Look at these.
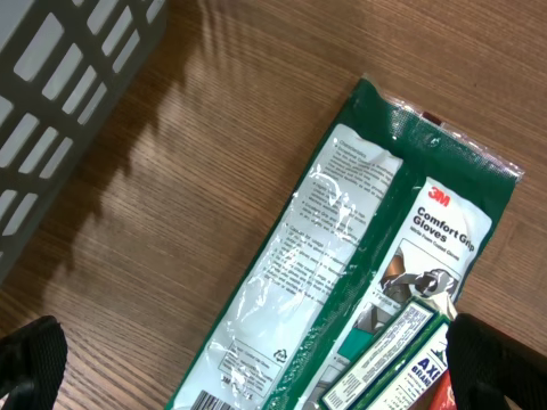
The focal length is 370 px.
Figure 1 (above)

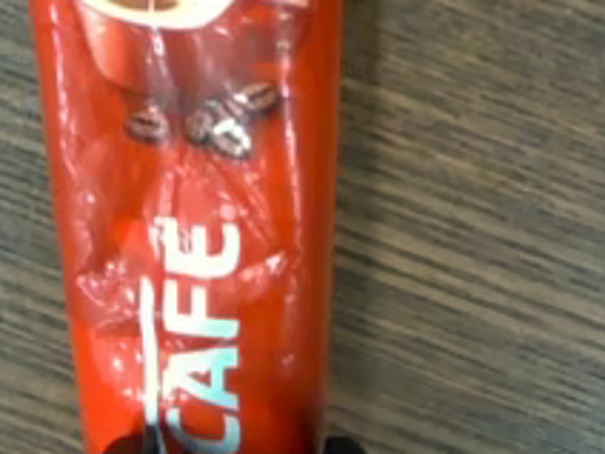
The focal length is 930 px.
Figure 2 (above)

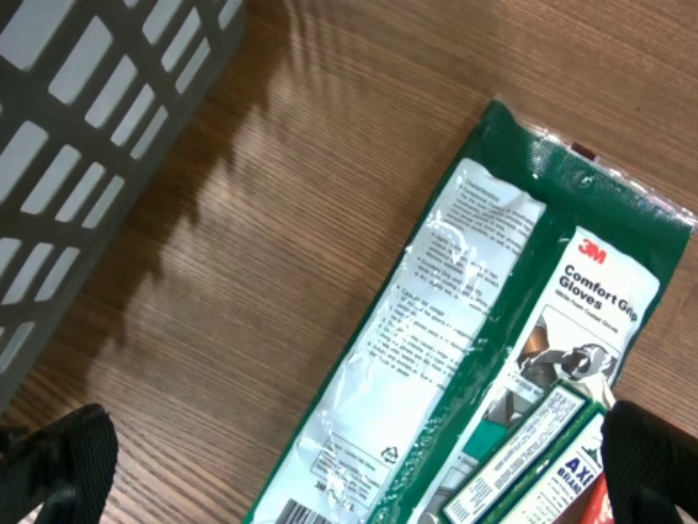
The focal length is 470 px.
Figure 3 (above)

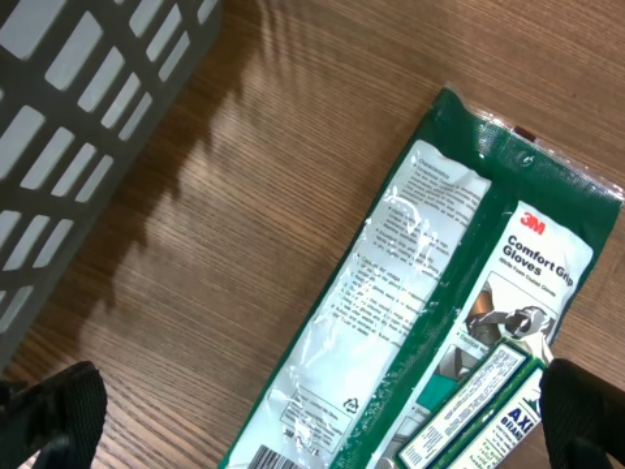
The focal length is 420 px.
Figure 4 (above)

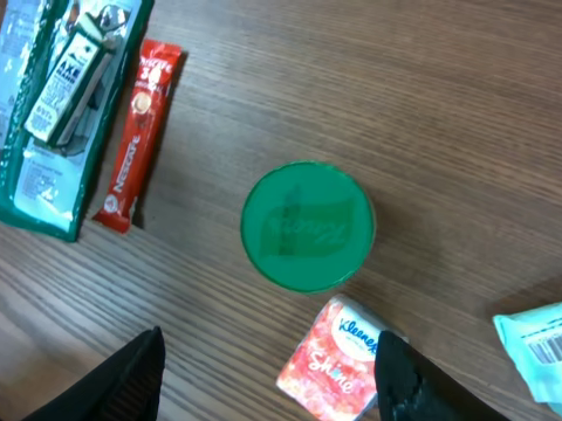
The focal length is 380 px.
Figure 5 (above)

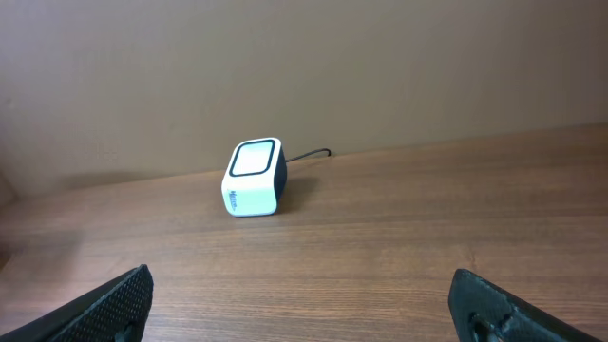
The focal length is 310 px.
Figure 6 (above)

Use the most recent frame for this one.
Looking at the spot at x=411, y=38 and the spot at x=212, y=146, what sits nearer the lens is the spot at x=411, y=38.
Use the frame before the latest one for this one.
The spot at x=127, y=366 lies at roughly 7.1 centimeters from the camera.
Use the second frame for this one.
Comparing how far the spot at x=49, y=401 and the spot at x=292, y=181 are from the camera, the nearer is the spot at x=292, y=181.
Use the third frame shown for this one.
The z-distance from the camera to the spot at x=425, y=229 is 24.6 centimeters.
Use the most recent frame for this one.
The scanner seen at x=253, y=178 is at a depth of 47.8 centimeters.
